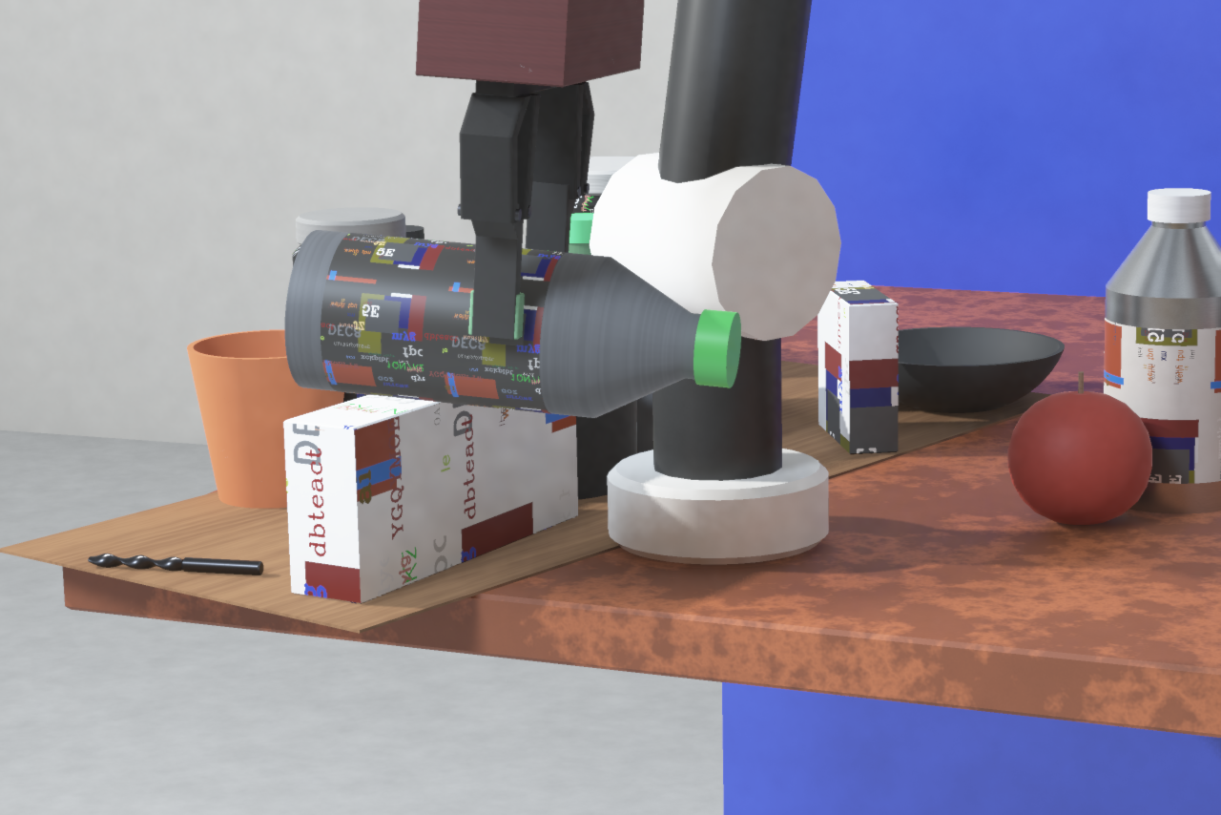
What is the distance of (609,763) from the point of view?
131.53 inches

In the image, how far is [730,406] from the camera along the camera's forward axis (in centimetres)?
130.3

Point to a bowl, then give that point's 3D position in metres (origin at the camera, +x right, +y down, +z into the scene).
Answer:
(971,380), at (0.200, -0.015, 1.580)

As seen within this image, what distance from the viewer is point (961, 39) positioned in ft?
6.562

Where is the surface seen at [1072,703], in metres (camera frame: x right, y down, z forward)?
(0.188, 0.120, 1.158)

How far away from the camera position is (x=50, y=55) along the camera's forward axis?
507.4cm

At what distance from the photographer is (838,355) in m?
1.528

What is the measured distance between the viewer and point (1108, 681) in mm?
1149

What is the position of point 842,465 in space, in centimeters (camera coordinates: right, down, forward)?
(12.1, 3.0, 149.1)

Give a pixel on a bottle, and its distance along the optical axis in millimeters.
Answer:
(1171, 349), 1364 millimeters

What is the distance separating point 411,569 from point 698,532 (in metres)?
0.131

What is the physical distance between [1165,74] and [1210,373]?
2.044ft

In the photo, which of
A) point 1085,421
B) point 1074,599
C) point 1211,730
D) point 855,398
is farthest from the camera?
point 855,398

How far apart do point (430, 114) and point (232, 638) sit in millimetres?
1250

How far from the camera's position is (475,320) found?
1106 mm

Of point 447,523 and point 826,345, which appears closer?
point 447,523

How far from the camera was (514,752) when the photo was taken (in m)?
3.389

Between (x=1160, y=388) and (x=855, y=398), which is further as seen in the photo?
(x=855, y=398)

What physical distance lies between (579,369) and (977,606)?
0.229 metres
